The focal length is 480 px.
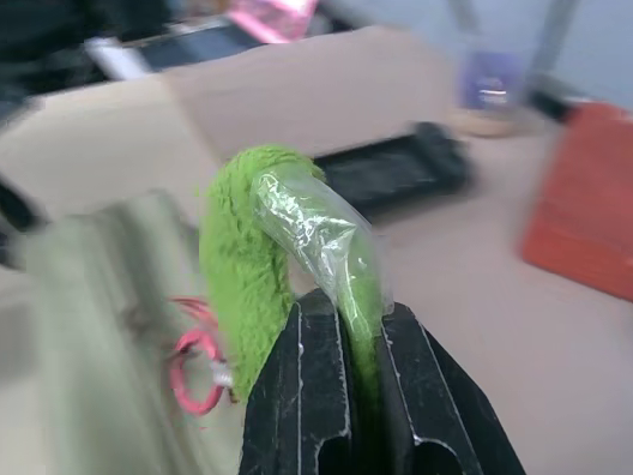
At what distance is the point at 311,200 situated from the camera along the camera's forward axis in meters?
0.100

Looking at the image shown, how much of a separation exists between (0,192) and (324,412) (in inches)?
9.83

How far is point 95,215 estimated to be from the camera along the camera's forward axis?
210mm

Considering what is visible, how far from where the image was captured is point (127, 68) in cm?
93.1

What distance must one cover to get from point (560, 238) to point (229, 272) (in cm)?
35.0

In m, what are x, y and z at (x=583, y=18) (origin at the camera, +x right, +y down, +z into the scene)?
(0.422, -0.346, 0.761)

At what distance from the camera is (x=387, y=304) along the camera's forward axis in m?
0.083

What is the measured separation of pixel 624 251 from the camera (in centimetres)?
37.9

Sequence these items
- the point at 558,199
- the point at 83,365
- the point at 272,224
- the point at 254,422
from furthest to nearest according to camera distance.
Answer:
1. the point at 558,199
2. the point at 83,365
3. the point at 272,224
4. the point at 254,422

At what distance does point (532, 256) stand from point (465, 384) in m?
0.382

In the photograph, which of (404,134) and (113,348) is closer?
(113,348)

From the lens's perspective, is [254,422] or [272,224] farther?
[272,224]

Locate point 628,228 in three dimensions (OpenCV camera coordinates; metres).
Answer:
(0.263, -0.007, 0.400)

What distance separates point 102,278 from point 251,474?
15.2 cm

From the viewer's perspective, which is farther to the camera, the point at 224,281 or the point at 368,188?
the point at 368,188

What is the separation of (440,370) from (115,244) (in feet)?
0.562

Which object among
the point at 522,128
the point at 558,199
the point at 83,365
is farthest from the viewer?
the point at 522,128

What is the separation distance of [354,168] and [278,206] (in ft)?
1.207

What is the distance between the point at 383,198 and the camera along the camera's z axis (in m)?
0.440

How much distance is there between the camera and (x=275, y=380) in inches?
2.72

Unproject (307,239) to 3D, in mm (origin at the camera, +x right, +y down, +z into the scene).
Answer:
(-2, 0, 95)

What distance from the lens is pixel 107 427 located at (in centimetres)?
15.0

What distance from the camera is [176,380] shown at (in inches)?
6.68
